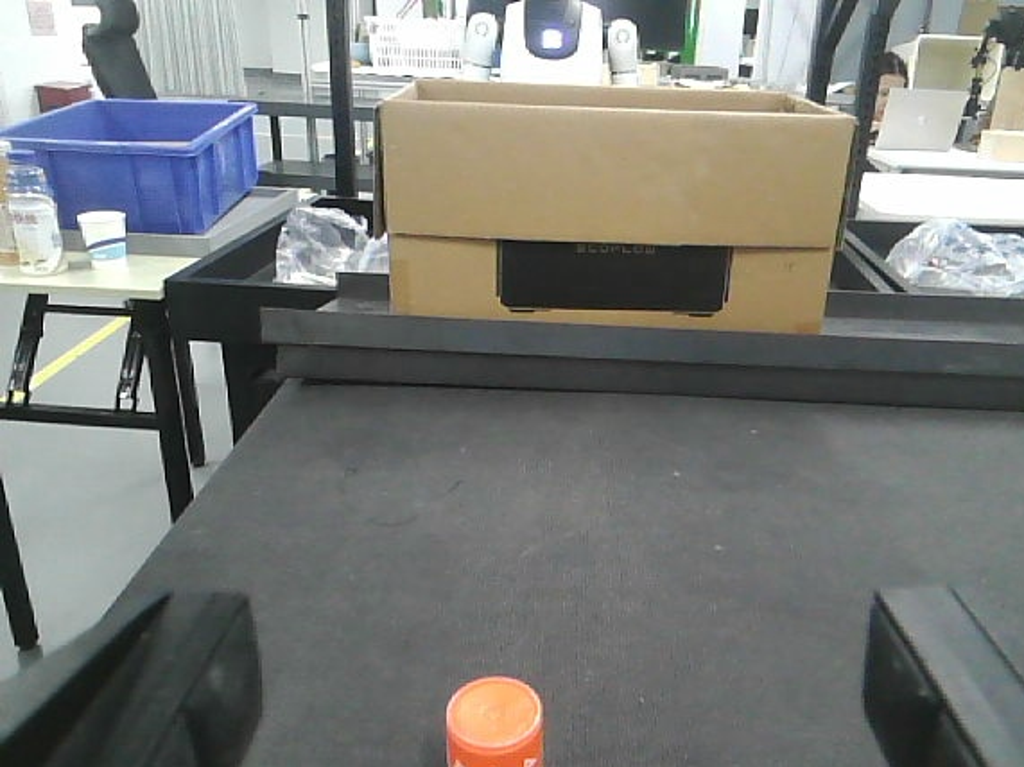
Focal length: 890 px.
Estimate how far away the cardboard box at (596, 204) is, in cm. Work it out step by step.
Actual size ≈ 45.8 cm
Edge pixels: (381, 196), (840, 214)
Size in the image = √((840 − 381)² + (214 − 196)²) = 459 px
Distance = focal length × actual size / size in the image = 890 × 45.8 / 459 = 88.8 cm
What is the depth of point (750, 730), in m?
0.522
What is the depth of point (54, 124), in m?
1.609
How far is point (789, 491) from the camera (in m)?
0.776
